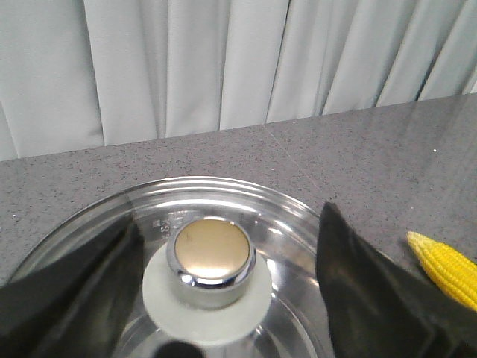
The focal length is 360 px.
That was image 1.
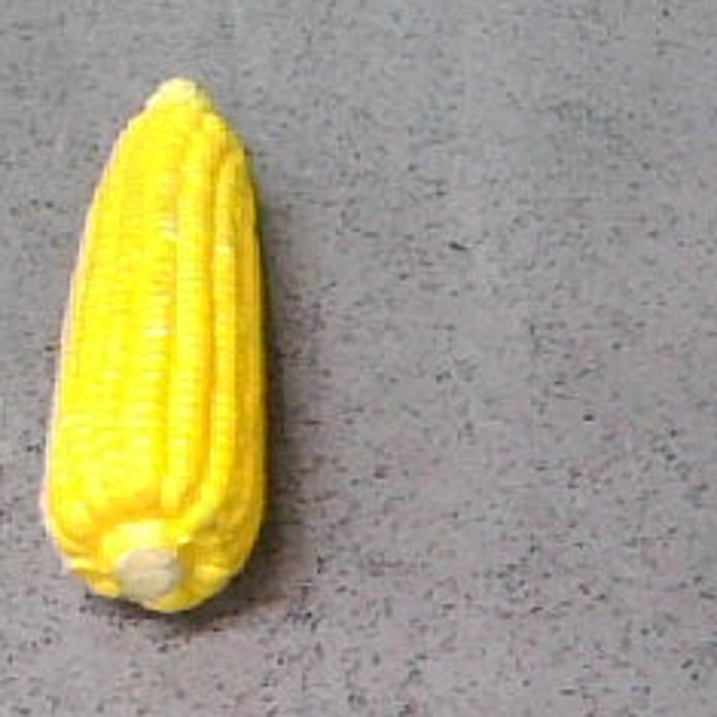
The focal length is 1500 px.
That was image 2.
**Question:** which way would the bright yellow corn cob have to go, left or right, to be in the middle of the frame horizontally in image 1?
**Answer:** left

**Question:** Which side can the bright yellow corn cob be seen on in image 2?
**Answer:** left

